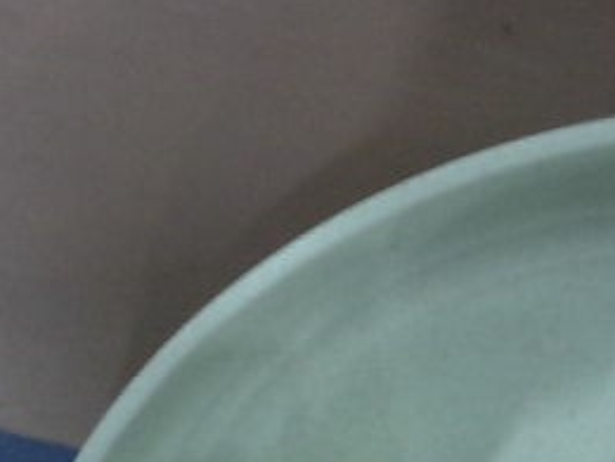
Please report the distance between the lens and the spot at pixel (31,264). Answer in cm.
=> 17 centimeters
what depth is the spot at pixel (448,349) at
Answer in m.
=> 0.17 meters
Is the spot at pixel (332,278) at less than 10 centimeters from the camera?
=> no
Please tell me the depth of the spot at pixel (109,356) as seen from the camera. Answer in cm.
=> 17 centimeters
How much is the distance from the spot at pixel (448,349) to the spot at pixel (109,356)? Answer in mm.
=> 53 millimeters
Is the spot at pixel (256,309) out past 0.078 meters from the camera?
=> yes
